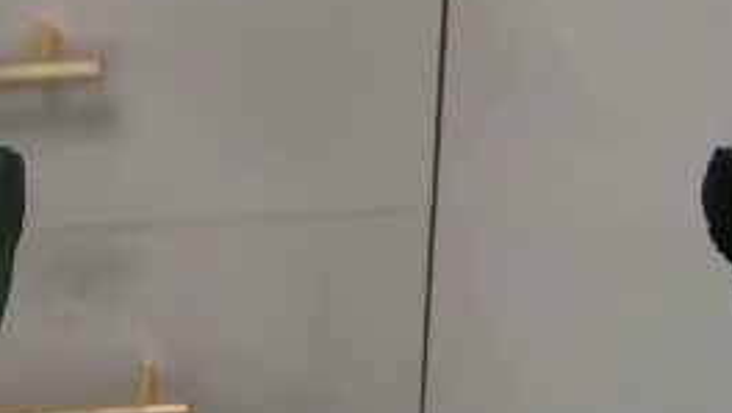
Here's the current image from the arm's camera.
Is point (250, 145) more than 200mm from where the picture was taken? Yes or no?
Yes
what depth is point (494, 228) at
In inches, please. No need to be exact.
17in
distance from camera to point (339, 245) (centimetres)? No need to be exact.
43cm
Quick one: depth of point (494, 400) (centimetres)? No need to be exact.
55cm
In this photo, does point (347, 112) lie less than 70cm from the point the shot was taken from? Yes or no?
Yes
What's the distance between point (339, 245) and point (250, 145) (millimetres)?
78mm
